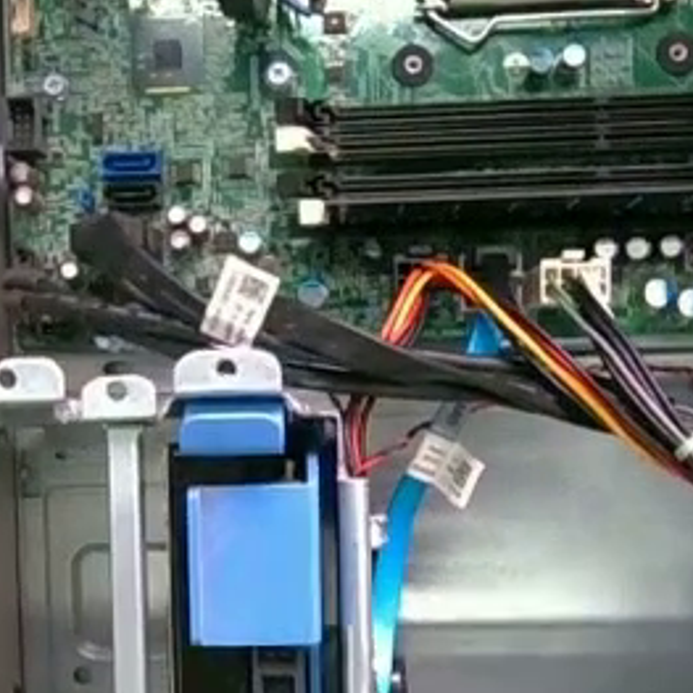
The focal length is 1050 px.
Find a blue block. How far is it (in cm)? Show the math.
Pixel: (254, 536)
Endpoints: (255, 486), (255, 646)
Size in pixels = 646 - 486 = 160 px
Physical size ≈ 2.6 cm
Distance = focal length × physical size / size in pixels = 1050 × 2.6 / 160 = 17.1 cm
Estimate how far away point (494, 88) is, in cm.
29.9
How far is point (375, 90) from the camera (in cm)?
30.2
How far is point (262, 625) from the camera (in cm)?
16.9
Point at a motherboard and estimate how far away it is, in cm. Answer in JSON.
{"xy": [528, 54], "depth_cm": 29.8}
